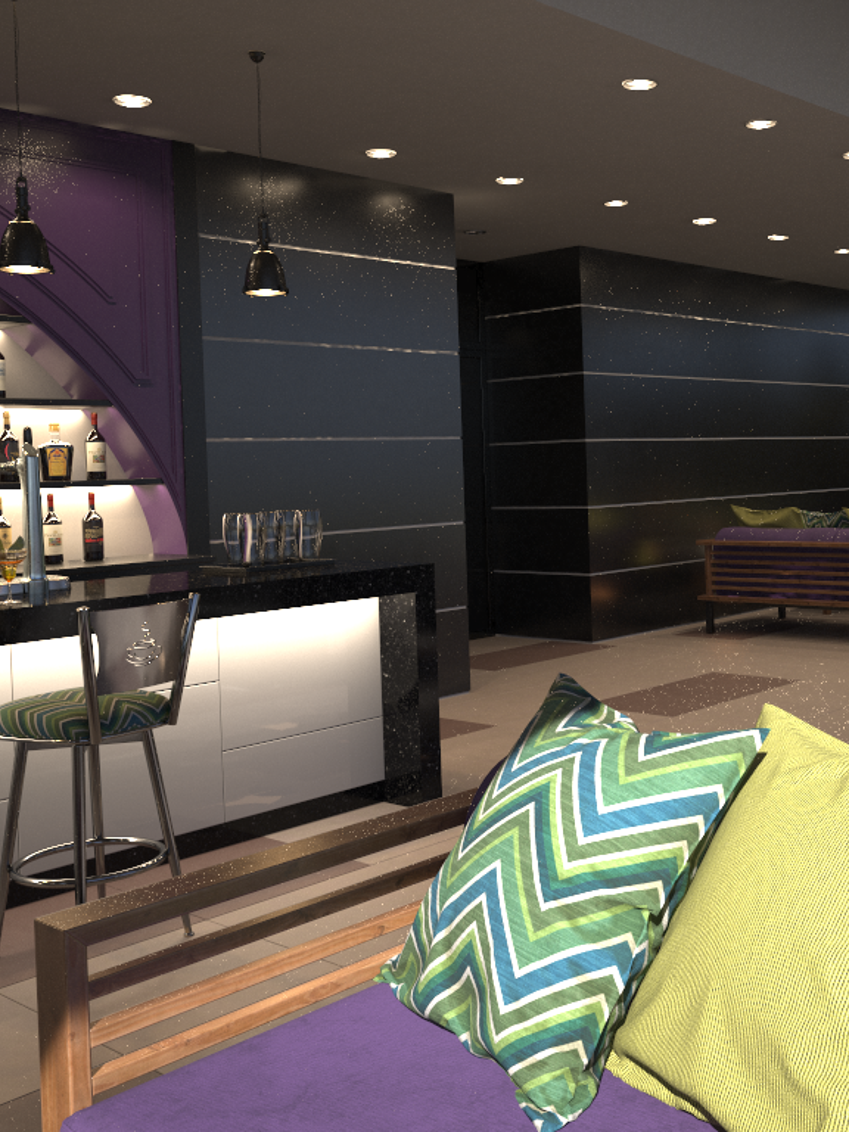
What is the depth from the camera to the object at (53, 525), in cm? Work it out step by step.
Opposite edges: (50, 493), (53, 566)
True size across the view ~ 30.8 cm
Apparent size = sqrt((53 - 50)**2 + (566 - 493)**2) = 73 px
Focal length ~ 1300 px
Depth = focal length * true size / apparent size = 1300 * 30.8 / 73 = 548.5 cm
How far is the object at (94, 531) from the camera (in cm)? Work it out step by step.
Opposite edges: (91, 492), (93, 561)
True size across the view ~ 30.3 cm
Apparent size = sqrt((93 - 91)**2 + (561 - 492)**2) = 69 px
Depth = focal length * true size / apparent size = 1300 * 30.3 / 69 = 570.9 cm
